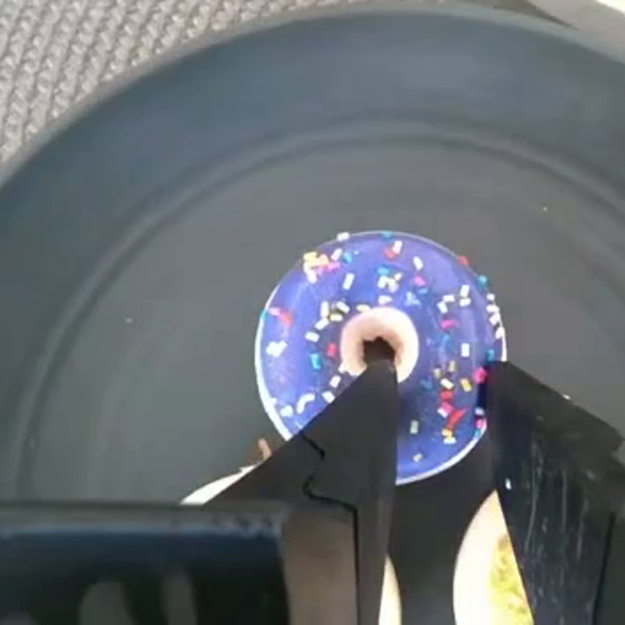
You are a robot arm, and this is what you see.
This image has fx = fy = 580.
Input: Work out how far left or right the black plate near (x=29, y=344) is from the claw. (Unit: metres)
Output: left 0.081m
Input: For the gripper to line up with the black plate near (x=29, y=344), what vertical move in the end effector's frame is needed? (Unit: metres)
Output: up 0.008m
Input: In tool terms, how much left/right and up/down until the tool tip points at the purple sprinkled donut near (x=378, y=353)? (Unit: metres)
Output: left 0.011m, up 0.009m
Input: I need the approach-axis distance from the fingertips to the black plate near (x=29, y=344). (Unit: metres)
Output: 0.009m
